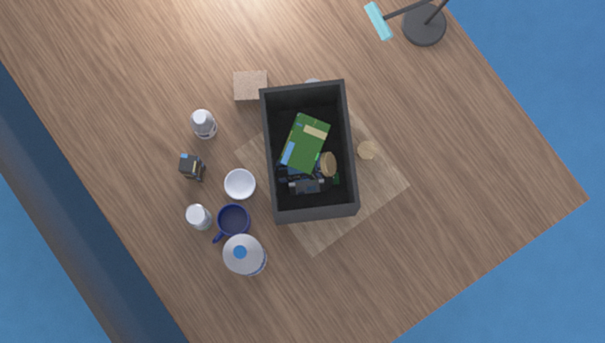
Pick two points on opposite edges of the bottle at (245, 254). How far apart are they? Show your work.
Physical span ≈ 8.5 cm
Opposite edges: (230, 269), (258, 242)
Span in pixels = sqrt((258 - 230)^2 + (269 - 242)^2) = 39 px
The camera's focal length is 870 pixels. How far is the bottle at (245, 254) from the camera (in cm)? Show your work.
Distance from the camera = focal length * physical span / span in pixels = 870 * 8.5 / 39 = 189.6 cm
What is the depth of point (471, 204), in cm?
218.1
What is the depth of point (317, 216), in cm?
205.2
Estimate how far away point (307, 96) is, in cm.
208.4
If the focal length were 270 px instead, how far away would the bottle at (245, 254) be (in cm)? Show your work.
Distance from the camera = focal length * physical span / span in pixels = 270 * 8.5 / 39 = 58.8 cm
